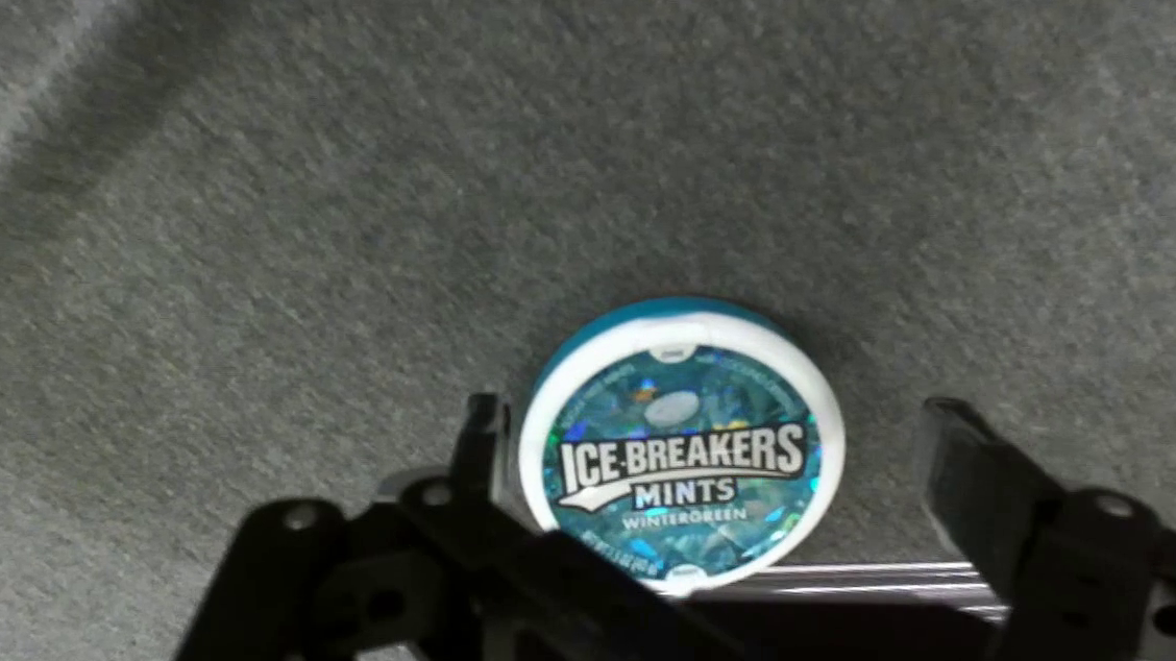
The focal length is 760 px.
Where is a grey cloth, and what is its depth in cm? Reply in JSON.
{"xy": [297, 182], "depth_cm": 17.3}
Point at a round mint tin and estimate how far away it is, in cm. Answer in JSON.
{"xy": [682, 450], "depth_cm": 18.5}
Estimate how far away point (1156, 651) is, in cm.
11.4
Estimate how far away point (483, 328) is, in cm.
18.7
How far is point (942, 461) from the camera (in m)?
0.152
